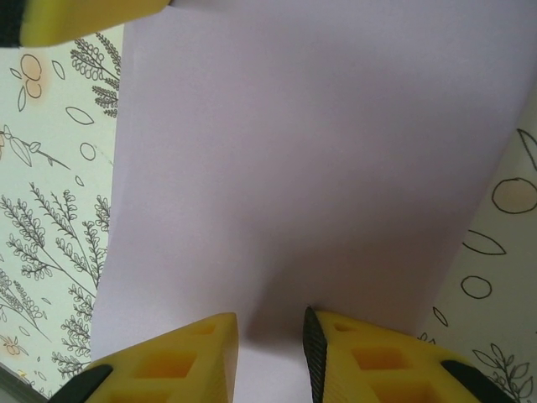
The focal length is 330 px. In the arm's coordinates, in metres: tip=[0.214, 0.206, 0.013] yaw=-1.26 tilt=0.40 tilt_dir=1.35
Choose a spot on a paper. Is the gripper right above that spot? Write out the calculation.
Paper: at (310, 146)
Where the gripper would land: (278, 319)
Gap right in the image ≈ 0.009 m
Gap up in the image ≈ 0.051 m
Image right, in the arm's axes = (cos(yaw), sin(yaw)) = (cos(-1.26), sin(-1.26)) = (0.306, -0.952)
Image up, in the arm's axes = (-sin(yaw), cos(yaw)) = (0.952, 0.306)
Move = gap right × image right + gap up × image up = 0.009 × (0.306, -0.952) + 0.051 × (0.952, 0.306) = (0.051, 0.007) m
Target = tip + move = (0.214, 0.206) + (0.051, 0.007) = (0.265, 0.213) m
Length of the move = √(0.051² + 0.007²) = 0.051 m
Lined up (within 0.02 m)? 0.051 ≥ 0.02, so no
